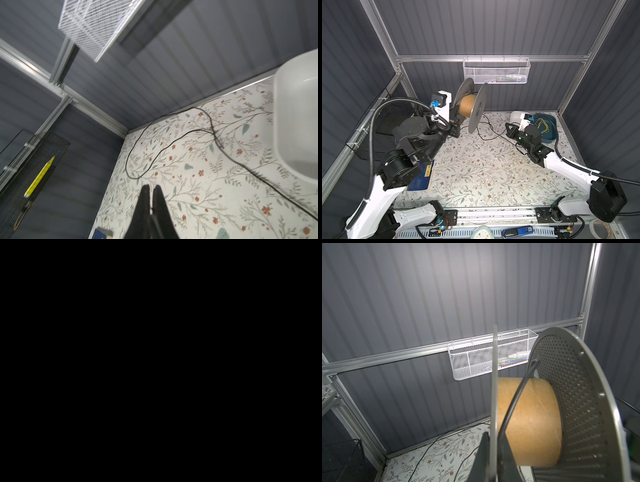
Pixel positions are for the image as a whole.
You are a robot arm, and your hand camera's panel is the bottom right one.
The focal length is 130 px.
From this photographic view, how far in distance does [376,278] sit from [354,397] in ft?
1.43

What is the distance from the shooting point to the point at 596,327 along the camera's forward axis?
2.238 ft

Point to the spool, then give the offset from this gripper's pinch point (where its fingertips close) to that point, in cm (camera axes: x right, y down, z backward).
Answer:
(529, 415), offset (3.3, -1.0, -1.6)

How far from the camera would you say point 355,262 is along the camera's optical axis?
447 mm

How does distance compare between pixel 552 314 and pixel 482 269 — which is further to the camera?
pixel 552 314

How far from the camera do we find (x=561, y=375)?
0.11 m

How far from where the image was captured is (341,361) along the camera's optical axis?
1.729 ft

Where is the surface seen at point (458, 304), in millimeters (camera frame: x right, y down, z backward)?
(-88, -221, -557)

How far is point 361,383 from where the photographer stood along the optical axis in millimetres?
578

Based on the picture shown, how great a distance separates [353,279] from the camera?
460 millimetres

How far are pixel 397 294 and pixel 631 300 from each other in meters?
0.94

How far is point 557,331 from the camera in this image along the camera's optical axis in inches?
4.84

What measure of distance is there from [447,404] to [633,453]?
678mm

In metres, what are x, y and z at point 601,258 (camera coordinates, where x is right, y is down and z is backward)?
(0.585, -0.473, -0.597)

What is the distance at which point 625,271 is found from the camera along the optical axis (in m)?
0.52

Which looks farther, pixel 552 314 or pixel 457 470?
pixel 552 314

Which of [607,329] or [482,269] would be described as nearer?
[482,269]

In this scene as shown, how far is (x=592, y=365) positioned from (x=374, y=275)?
62.4 cm
